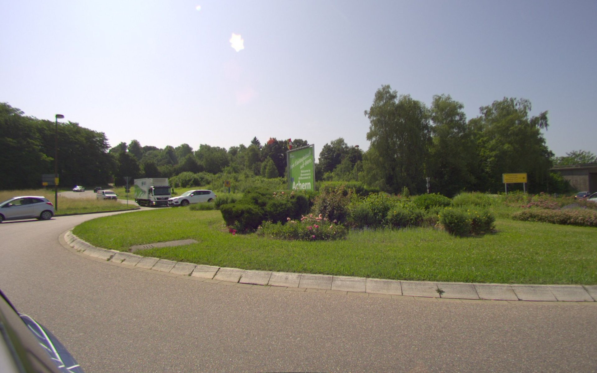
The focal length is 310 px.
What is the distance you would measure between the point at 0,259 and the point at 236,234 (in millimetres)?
5331

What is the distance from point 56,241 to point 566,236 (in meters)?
14.4

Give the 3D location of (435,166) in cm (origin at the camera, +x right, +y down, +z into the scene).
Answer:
(2379, -303, 5202)

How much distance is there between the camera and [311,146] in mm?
15876

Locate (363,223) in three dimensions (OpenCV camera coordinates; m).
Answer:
(2.07, 1.12, 9.30)

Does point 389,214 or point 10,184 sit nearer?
point 389,214

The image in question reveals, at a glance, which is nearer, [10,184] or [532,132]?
[532,132]

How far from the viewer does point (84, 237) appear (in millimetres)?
9081

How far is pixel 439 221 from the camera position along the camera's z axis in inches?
368

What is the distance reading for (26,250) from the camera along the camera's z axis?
8034 millimetres

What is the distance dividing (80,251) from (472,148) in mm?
58644

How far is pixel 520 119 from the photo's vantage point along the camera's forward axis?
6434 centimetres

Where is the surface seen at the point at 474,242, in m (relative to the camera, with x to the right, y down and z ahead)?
(4.25, 1.30, 7.29)

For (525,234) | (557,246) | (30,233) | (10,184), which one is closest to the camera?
(557,246)

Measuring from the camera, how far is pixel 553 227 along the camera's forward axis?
9842mm

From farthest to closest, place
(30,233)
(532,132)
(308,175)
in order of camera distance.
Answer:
1. (532,132)
2. (308,175)
3. (30,233)

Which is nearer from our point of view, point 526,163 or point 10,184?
point 526,163

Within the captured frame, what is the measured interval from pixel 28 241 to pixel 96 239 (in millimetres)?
3195

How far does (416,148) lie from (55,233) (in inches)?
1898

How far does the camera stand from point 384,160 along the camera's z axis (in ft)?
163

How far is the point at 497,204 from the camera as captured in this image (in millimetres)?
13959

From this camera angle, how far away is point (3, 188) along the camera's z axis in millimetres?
78167

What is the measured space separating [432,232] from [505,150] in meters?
61.9
